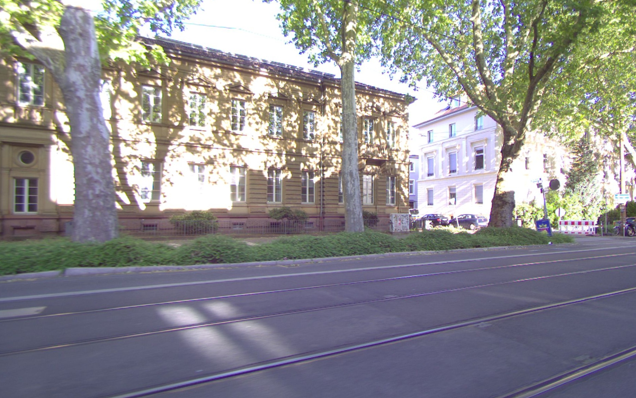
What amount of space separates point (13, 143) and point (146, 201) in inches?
244

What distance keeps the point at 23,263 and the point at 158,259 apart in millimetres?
2803

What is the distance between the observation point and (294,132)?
2374 centimetres

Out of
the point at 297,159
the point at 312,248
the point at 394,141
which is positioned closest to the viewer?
the point at 312,248

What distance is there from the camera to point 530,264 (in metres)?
9.62

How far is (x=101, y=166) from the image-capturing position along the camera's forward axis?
9.18m

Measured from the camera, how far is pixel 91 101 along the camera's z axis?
899 cm

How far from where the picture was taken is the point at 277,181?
23.9 m

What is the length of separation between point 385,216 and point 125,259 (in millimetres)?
20451

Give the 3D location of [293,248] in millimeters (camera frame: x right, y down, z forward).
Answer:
(-802, 1559, 11142)

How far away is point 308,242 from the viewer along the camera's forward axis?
1150 centimetres

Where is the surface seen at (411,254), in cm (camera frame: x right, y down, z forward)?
(338, 192, 1223)

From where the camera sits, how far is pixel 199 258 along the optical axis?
31.9 feet

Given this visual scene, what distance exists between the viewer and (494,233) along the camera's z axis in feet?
54.8

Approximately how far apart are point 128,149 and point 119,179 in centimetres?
166

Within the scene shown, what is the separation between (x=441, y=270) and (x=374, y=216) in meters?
15.0

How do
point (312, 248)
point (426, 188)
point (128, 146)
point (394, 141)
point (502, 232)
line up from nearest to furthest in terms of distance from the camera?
point (312, 248), point (502, 232), point (128, 146), point (394, 141), point (426, 188)

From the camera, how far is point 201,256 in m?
9.76

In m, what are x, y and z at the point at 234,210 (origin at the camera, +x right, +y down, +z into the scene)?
(-5.31, 0.74, 21.86)

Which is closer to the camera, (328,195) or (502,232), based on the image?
(502,232)

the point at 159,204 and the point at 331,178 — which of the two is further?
the point at 331,178

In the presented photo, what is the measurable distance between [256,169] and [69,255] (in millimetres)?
14548

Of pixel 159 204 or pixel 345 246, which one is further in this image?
pixel 159 204
